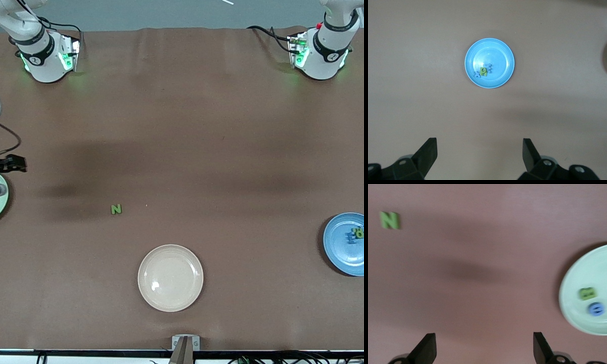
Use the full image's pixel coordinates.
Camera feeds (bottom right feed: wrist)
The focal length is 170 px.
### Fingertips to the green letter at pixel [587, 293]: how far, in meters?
about 0.279 meters

